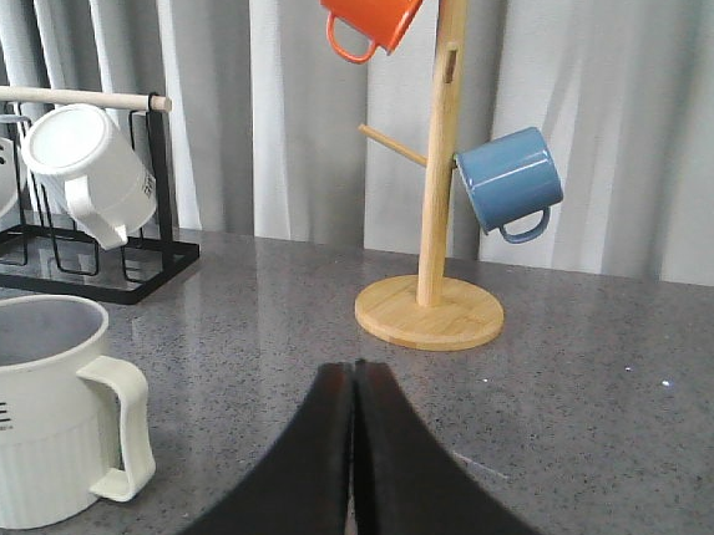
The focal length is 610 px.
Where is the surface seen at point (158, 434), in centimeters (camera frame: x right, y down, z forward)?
(-12.6, 10.7, 39.4)

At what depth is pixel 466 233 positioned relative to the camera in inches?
27.21

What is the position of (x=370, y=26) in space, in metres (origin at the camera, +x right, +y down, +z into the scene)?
(0.010, -0.179, 0.454)

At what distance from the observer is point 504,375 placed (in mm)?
469

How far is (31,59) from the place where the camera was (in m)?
0.73

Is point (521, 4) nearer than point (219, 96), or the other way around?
point (521, 4)

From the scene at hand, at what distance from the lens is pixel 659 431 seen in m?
0.41

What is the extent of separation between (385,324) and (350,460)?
41.8 centimetres

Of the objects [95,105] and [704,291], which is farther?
[704,291]

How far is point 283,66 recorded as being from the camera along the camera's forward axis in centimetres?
64.3

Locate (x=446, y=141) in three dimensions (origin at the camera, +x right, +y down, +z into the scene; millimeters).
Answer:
(72, -101, 491)

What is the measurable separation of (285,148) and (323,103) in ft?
0.23

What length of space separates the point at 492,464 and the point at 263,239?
429 mm

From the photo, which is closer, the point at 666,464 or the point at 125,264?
the point at 666,464

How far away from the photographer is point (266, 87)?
2.177ft

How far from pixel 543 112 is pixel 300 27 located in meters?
0.27

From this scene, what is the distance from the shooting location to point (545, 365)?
0.48 metres

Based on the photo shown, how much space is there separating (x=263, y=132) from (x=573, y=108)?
0.33 m

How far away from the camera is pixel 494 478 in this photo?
0.36 meters

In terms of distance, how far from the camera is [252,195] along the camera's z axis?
0.76m

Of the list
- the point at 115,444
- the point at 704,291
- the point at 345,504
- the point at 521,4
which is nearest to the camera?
the point at 345,504

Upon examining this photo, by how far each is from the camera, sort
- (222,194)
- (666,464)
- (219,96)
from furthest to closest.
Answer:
(222,194)
(219,96)
(666,464)

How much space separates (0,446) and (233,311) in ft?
0.89
